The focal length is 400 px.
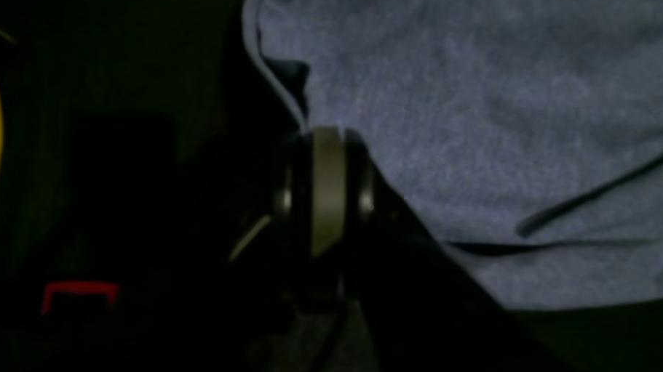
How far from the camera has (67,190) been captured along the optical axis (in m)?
0.17

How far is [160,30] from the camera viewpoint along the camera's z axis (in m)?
0.18

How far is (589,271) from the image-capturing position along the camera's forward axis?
0.18 m

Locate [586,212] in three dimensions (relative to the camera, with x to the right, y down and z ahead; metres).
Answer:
(0.115, 0.012, 0.181)

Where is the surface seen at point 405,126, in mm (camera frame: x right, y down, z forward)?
(32, -27, 177)

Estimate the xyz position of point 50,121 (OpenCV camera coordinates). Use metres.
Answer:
(-0.124, -0.028, 0.169)

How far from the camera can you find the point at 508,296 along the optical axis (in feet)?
0.56

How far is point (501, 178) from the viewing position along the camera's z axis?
0.590 feet

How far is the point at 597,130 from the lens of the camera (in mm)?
186

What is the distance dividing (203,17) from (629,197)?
0.703ft

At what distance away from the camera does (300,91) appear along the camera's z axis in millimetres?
176

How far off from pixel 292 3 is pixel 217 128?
0.225ft

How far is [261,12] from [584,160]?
16.3 centimetres

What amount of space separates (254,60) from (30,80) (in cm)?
10.0

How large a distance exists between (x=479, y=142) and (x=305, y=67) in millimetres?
85

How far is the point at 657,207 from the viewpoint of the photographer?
186mm

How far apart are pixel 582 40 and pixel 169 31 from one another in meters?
0.20

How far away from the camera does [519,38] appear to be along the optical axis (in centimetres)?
18.8
